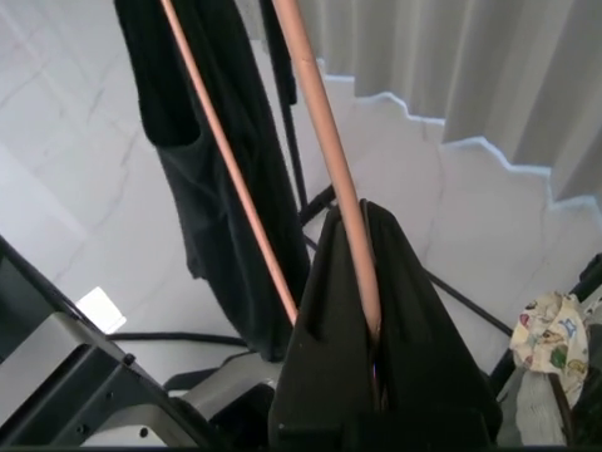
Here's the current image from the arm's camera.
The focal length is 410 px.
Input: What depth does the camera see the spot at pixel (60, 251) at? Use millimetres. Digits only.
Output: 1332
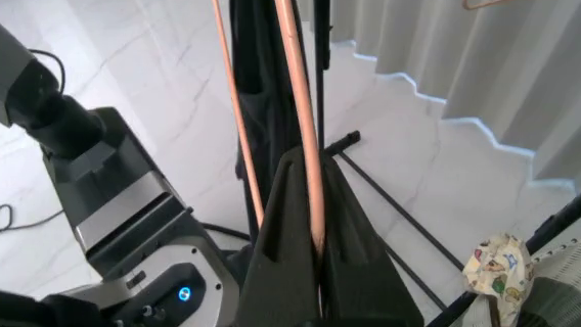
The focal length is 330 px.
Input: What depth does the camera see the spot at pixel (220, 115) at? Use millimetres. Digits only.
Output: 1568
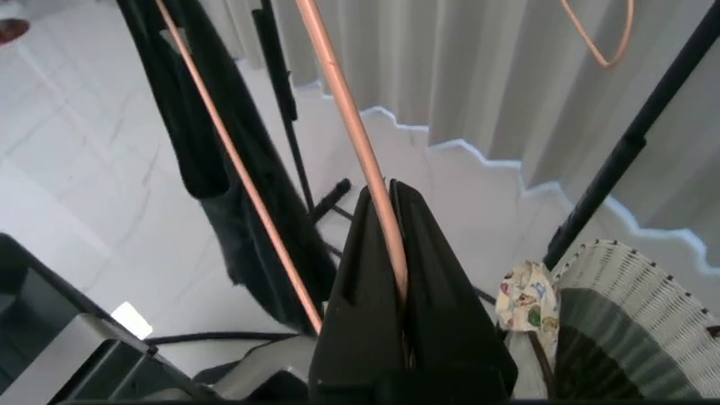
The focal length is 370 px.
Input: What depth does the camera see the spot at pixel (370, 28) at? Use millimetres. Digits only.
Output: 1390
